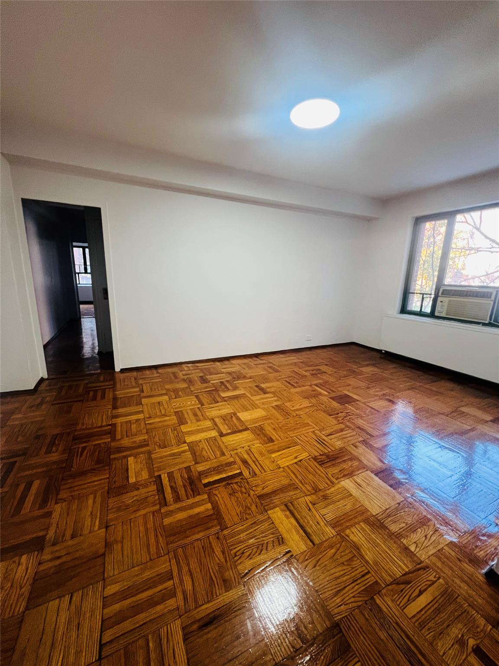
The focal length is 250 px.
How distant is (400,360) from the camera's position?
4.00 m

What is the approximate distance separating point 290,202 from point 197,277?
166 centimetres

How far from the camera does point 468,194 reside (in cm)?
315

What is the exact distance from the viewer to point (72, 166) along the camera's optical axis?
97.9 inches

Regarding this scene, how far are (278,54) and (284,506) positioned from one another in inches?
101

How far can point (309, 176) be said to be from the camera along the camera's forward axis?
127 inches

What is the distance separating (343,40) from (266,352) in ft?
11.0

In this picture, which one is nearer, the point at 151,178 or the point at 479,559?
the point at 479,559

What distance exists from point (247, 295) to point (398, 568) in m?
3.16

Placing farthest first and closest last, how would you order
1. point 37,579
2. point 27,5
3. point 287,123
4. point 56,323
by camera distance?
point 56,323 → point 287,123 → point 27,5 → point 37,579

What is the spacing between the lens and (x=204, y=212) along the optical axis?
3.26 meters

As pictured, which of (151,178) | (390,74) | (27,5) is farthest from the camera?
(151,178)

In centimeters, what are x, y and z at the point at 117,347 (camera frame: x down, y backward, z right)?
(18, -314, -166)

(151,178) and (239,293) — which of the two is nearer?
(151,178)

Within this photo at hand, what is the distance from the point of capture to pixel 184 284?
3322 mm

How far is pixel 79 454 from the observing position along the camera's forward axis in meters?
1.75

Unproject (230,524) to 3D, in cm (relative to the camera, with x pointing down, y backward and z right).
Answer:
(99, -129, -10)

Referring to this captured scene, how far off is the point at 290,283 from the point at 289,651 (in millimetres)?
3731

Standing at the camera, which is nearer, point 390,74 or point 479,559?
point 479,559

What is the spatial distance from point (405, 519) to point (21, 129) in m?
4.14

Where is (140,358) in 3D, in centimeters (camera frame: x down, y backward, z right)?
(34, -329, -143)

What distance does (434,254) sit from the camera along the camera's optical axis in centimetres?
369

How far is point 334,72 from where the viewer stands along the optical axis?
5.07 ft
